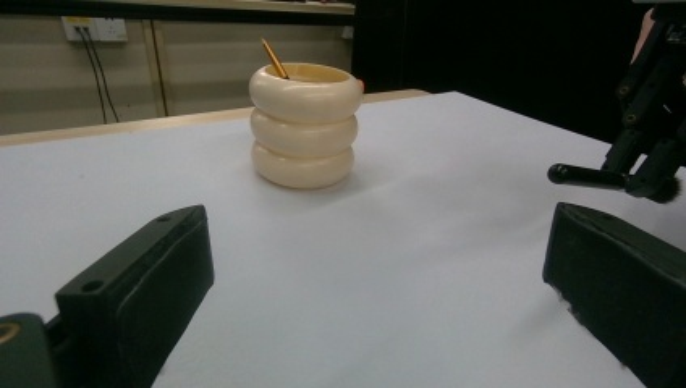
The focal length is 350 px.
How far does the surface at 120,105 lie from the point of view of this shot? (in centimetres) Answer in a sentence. The camera sees the surface at 120,105 at a depth of 131.0cm.
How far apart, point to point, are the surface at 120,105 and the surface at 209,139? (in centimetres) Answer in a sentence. The real-world distance between the surface at 120,105 and the surface at 209,139 is approximately 116.3cm.
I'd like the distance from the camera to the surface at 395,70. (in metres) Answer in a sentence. From the viewpoint of this photo, the surface at 395,70 is 1.549m away.
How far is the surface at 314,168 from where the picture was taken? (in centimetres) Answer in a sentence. The surface at 314,168 lies at roughly 31.8cm from the camera.
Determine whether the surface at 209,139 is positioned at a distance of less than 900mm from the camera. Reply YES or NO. YES.
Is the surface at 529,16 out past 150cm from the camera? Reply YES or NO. NO.
